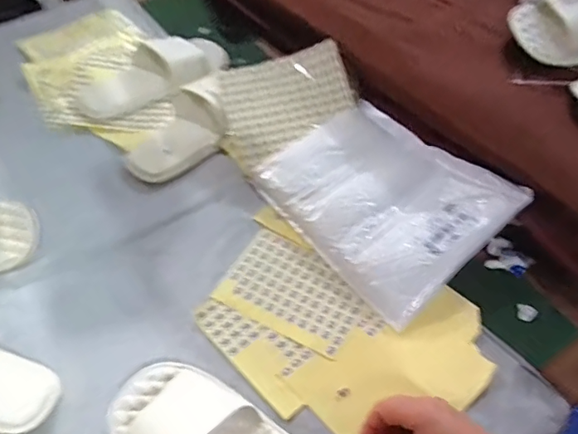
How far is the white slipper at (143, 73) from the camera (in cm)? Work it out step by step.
Edge pixels: (77, 108), (211, 41)
Physical size across the view ~ 21.7 cm
Size in pixels = sqrt((211 - 77)**2 + (108 - 41)**2) = 150 px
Focal length ~ 500 px
Distance from the camera = focal length * physical size / size in pixels = 500 * 21.7 / 150 = 72.3 cm
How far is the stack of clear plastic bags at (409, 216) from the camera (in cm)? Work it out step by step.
Edge pixels: (312, 128), (457, 273)
Physical size across the view ~ 24.5 cm
Size in pixels = sqrt((457 - 312)**2 + (273 - 128)**2) = 205 px
Distance from the camera = focal length * physical size / size in pixels = 500 * 24.5 / 205 = 59.8 cm
